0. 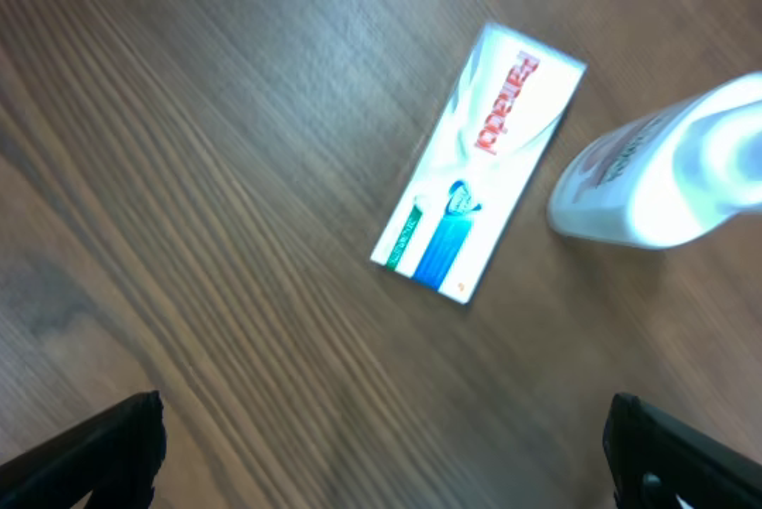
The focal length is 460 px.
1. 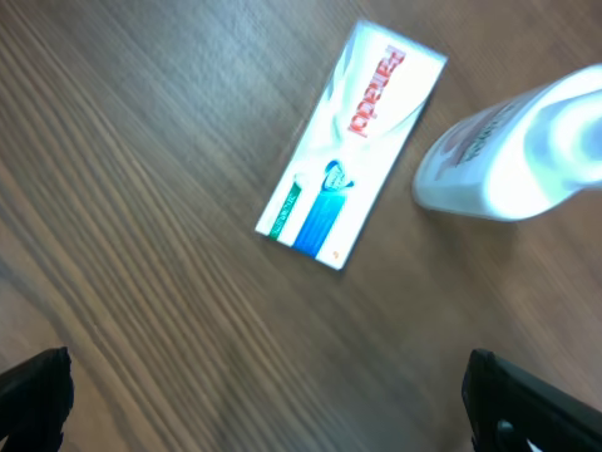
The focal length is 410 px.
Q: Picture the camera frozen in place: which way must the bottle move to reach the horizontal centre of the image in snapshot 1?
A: left
